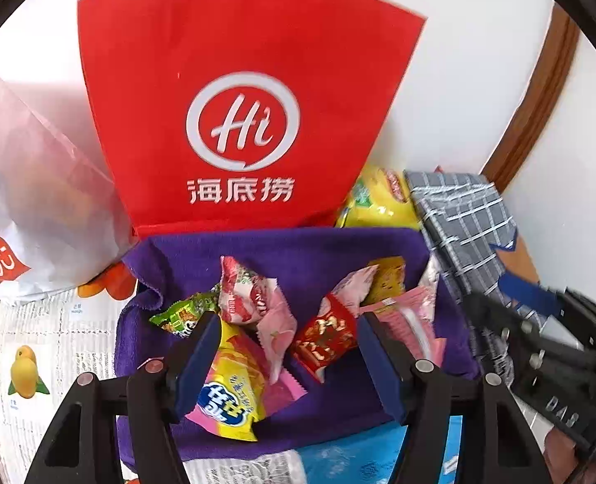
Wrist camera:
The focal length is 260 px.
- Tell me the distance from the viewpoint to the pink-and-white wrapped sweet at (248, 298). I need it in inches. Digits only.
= 8.5
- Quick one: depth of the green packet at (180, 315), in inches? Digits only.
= 7.0
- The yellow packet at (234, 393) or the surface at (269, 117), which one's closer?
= yellow packet at (234, 393)
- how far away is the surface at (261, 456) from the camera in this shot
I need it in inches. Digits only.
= 6.3
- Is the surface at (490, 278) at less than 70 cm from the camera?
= Yes
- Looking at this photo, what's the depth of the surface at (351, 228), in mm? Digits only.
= 293
